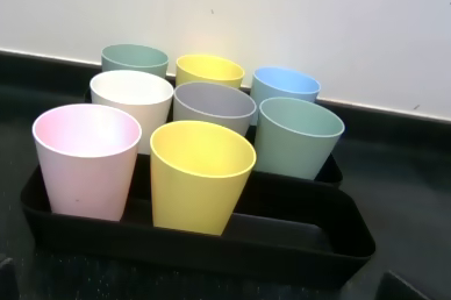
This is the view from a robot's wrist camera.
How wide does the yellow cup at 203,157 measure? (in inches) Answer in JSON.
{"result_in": 2.5}
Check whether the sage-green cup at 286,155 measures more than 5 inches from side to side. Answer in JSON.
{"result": false}
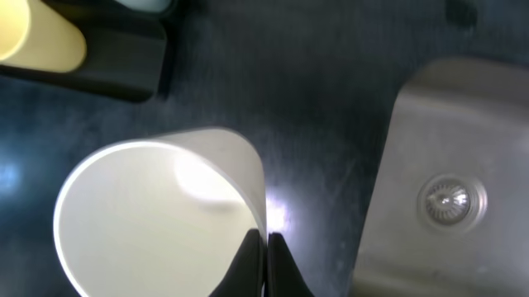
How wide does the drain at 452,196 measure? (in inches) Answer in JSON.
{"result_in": 3.0}
